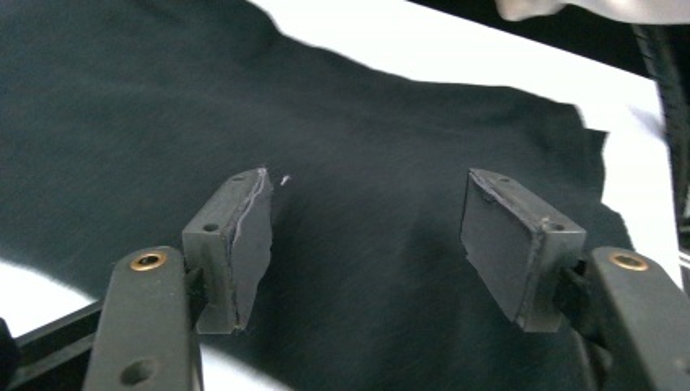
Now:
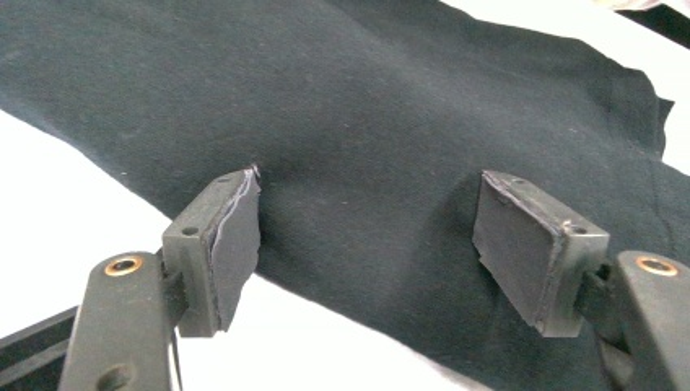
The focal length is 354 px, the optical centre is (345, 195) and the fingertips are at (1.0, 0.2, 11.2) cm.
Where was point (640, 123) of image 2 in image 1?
[577, 158]
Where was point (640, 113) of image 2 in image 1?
[577, 148]
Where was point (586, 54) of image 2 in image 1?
[519, 98]
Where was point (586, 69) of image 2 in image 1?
[522, 112]
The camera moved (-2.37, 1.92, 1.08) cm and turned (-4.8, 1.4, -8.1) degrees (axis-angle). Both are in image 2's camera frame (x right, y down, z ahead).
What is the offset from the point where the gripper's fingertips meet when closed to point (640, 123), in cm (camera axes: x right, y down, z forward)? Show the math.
In image 1: (577, 158)
Lens distortion: small
Without the rotation = (577, 158) rotated by (4.8, -1.4, 8.1) degrees = (572, 161)
Shift in x = 572 - 640 = -68 px
Pixels from centre = 572 - 345 = 227 px
Depth = (focal length × move right - pixels from centre × move ahead) / shift = (354 × (-2.37) - 227 × 1.08) / (-68) = (-838.98 - 245.16) / (-68) = -1084.14 / (-68) = 15.9 cm
Right of the camera ≈ 13.4 cm
Down from the camera ≈ -3.3 cm
Offset = (right, down, depth) - fingertips = (13.4, -3.3, 15.9) - (1.0, 0.2, 11.2) = (12.4, -3.5, 4.7) cm
Would the fingertips close on that exact spot? no
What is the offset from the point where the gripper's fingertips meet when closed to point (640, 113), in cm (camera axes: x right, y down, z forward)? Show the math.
In image 1: (577, 148)
Lens distortion: small
Without the rotation = (577, 148) rotated by (4.8, -1.4, 8.1) degrees = (574, 151)
Shift in x = 574 - 640 = -66 px
Pixels from centre = 574 - 345 = 229 px
Depth = (focal length × move right - pixels from centre × move ahead) / shift = (354 × (-2.37) - 229 × 1.08) / (-66) = (-838.98 - 247.32) / (-66) = -1086.3 / (-66) = 16.5 cm
Right of the camera ≈ 13.9 cm
Down from the camera ≈ -3.9 cm
Offset = (right, down, depth) - fingertips = (13.9, -3.9, 16.5) - (1.0, 0.2, 11.2) = (12.9, -4.1, 5.3) cm
Would the fingertips close on that exact spot? no
